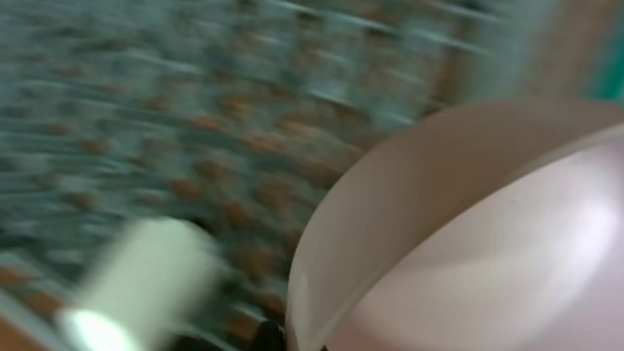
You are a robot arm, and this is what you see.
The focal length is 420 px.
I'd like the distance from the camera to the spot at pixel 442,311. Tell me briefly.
Somewhere near 0.130 m.
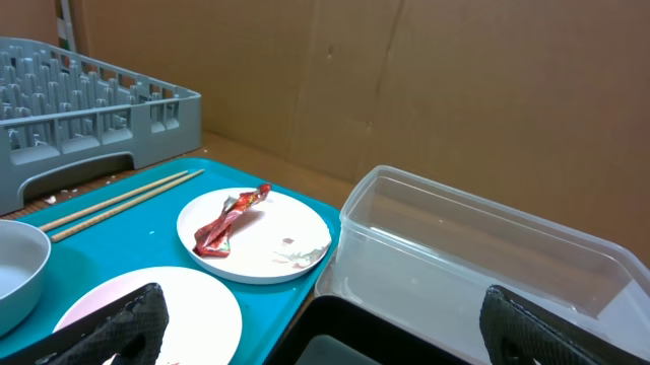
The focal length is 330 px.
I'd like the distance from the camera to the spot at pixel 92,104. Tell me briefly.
Somewhere near 0.634 m.
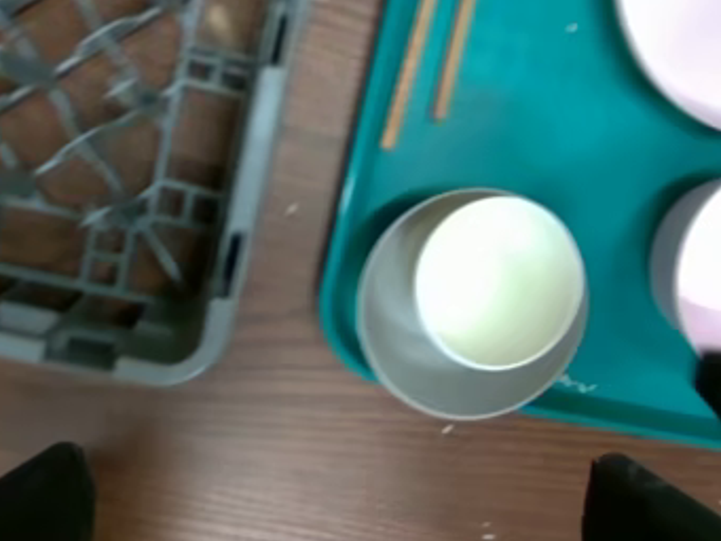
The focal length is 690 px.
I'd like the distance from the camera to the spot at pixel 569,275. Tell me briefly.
Somewhere near 0.358 m.
